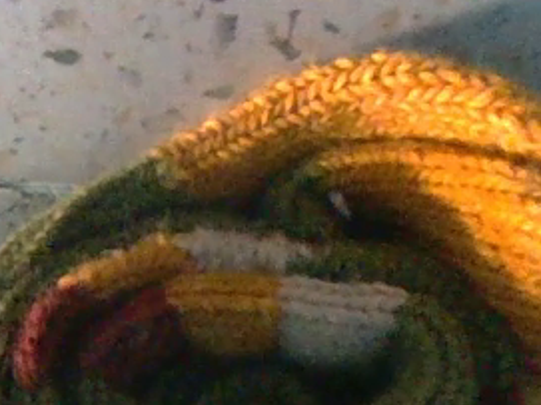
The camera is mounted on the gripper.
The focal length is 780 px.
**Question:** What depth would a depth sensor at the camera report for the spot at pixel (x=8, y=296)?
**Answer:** 60 millimetres.

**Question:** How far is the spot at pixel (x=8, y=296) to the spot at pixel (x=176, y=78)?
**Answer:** 23 millimetres.

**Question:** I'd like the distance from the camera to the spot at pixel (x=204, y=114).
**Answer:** 70 millimetres.

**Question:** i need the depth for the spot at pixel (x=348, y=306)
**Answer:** 63 millimetres.

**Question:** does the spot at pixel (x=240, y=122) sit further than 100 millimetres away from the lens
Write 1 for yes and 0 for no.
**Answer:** 0

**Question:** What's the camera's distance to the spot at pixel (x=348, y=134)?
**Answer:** 65 millimetres.

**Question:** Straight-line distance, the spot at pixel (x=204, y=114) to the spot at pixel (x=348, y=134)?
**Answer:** 13 millimetres.

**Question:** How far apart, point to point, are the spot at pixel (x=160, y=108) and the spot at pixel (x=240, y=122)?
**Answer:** 7 millimetres.

